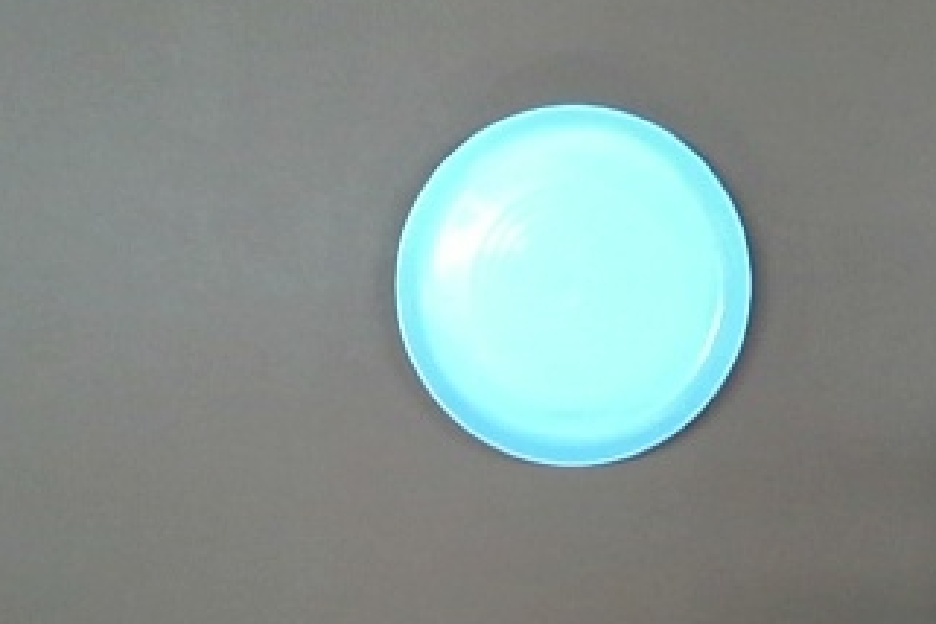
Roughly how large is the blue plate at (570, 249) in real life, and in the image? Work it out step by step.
True size ≈ 18.6 cm
Edges: (574, 106), (574, 465)
Size in pixels = 465 - 106 = 359 px
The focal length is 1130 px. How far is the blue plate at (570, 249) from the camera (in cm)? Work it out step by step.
Distance from the camera = focal length × true size / size in pixels = 1130 × 18.6 / 359 = 58.5 cm
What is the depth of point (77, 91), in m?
0.604
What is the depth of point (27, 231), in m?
0.616
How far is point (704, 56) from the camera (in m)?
0.585
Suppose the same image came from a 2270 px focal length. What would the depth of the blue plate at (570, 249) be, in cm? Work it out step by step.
Distance from the camera = focal length × true size / size in pixels = 2270 × 18.6 / 359 = 117.6 cm
